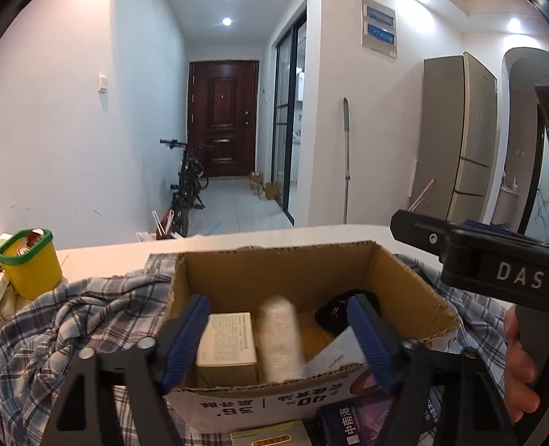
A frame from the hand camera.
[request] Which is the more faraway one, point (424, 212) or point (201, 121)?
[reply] point (201, 121)
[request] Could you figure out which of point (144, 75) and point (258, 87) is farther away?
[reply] point (258, 87)
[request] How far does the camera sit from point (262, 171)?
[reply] 3.48 meters
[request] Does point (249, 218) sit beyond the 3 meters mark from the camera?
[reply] no
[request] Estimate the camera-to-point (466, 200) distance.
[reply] 1.23 meters
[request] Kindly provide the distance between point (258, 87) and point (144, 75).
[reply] 2.49 meters
